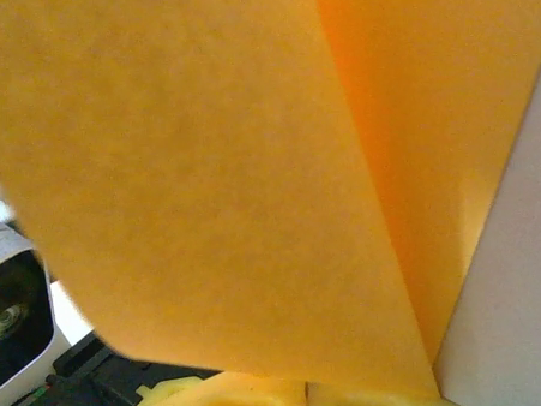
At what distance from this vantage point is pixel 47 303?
0.140m

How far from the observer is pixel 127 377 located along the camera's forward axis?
154 mm

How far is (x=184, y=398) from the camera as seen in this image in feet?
0.234

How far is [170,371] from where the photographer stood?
0.516 ft

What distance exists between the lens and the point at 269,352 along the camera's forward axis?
77 mm

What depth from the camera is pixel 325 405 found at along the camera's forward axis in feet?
0.224

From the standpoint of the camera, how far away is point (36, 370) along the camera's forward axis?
15.0cm

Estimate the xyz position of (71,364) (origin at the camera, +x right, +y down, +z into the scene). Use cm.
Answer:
(-6.5, 5.3, 15.8)

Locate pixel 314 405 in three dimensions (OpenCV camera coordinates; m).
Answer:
(0.007, 0.029, 0.068)

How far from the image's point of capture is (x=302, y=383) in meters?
0.075

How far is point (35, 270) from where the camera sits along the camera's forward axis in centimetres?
12.9
